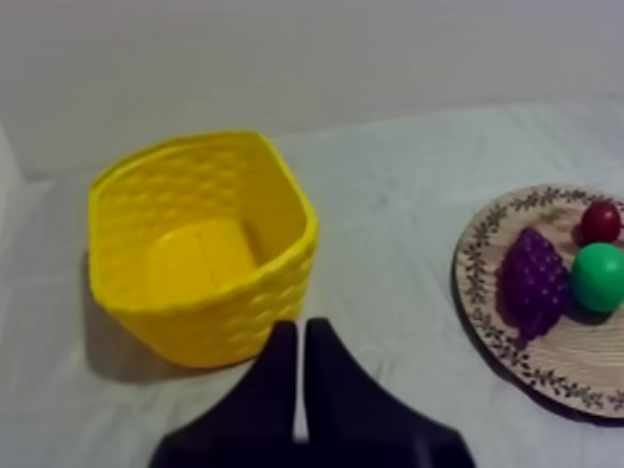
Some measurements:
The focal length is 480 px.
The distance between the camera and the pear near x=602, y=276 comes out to 393 millimeters.
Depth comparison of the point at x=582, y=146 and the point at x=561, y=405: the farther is the point at x=582, y=146.
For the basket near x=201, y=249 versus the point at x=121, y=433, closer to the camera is the point at x=121, y=433.
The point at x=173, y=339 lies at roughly 369 millimeters from the camera.
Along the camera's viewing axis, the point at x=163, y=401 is 396 millimeters out.
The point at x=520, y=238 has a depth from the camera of 466 millimeters.
